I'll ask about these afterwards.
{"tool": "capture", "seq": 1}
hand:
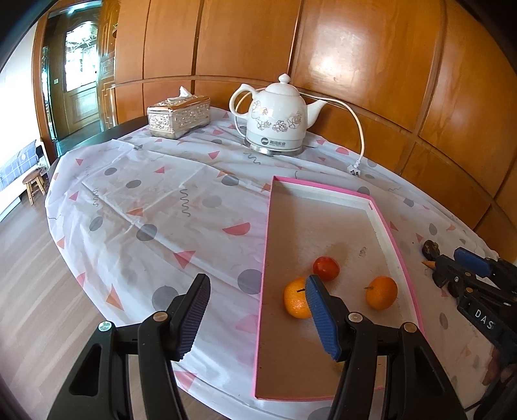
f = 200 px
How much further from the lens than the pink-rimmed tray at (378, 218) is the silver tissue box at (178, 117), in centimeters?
16 centimetres
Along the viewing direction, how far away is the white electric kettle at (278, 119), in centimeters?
39 centimetres
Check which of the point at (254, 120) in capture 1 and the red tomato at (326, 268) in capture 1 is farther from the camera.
the point at (254, 120) in capture 1
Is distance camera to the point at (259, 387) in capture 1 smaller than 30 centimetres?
yes
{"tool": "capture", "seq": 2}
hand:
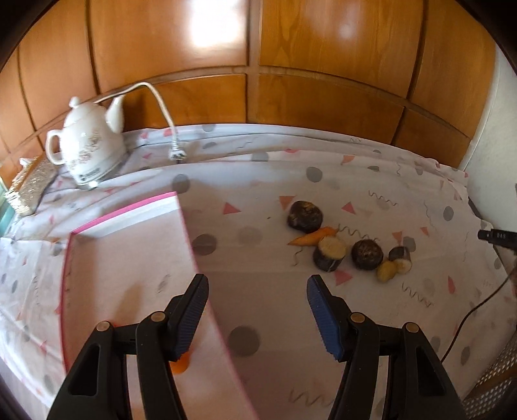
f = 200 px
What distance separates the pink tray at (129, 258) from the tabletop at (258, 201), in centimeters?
20 centimetres
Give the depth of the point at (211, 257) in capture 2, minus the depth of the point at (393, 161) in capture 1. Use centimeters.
-22 centimetres
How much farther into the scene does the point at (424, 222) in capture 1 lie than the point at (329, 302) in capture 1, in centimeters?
26 centimetres
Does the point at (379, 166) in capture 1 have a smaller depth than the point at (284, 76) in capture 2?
no
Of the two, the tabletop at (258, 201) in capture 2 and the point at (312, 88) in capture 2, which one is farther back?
the point at (312, 88) in capture 2
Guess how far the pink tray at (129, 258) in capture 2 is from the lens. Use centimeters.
21 centimetres
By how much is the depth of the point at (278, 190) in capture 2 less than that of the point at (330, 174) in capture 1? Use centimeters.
8 centimetres
